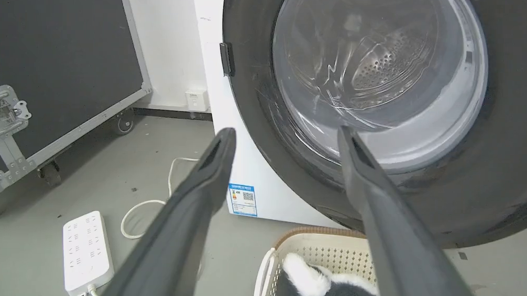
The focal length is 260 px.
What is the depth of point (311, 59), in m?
0.496
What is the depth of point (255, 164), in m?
0.603
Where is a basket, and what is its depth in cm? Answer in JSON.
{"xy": [331, 248], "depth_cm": 52.3}
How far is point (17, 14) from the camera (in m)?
0.654
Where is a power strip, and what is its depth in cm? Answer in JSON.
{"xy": [87, 257], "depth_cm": 59.8}
